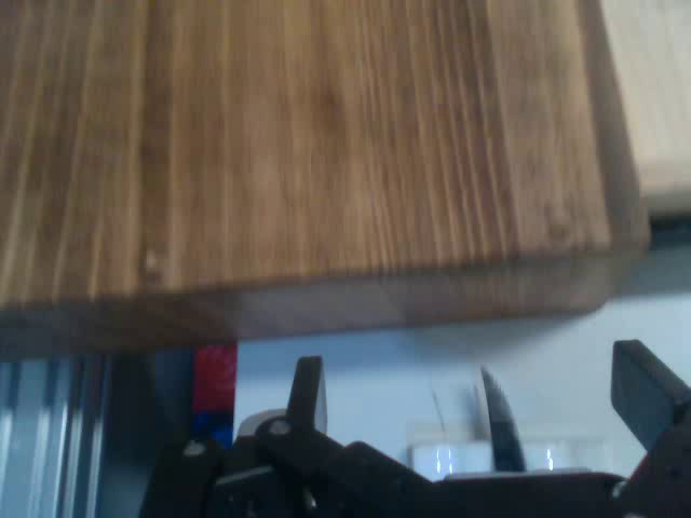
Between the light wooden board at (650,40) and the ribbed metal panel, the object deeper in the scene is the ribbed metal panel.
